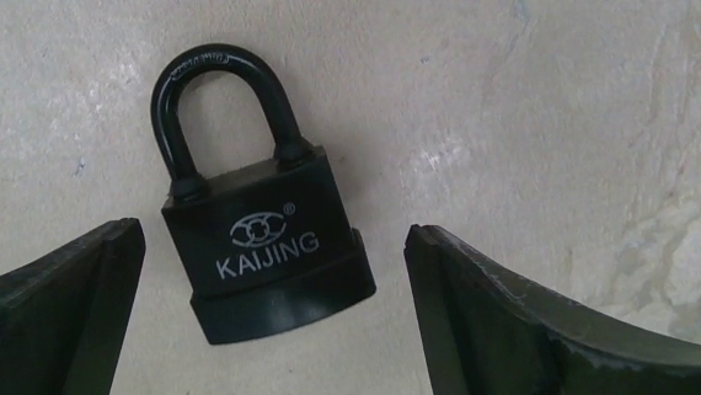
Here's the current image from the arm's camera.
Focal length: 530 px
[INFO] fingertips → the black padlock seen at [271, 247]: 0.9 centimeters
